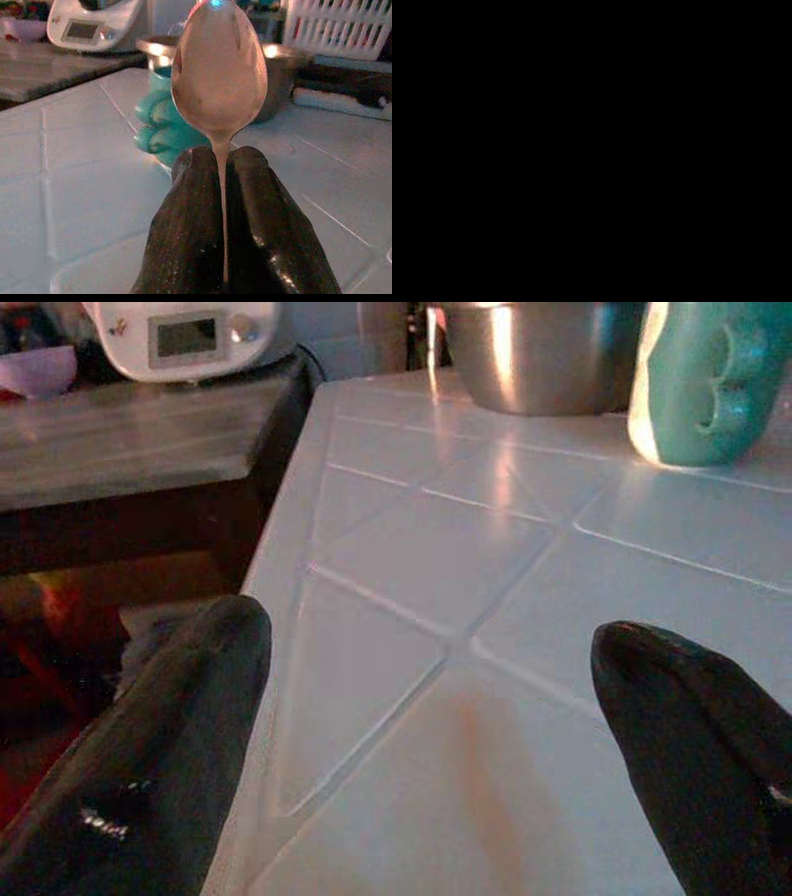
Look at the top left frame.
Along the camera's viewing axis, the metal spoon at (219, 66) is 12.0 centimetres out.
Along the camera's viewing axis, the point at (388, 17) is 56.9 centimetres out.
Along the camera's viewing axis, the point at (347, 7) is 56.8 centimetres out.
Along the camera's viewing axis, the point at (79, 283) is 15.0 centimetres out.
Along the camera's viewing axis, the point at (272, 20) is 62.6 centimetres out.
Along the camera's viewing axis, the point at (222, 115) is 12.0 centimetres out.
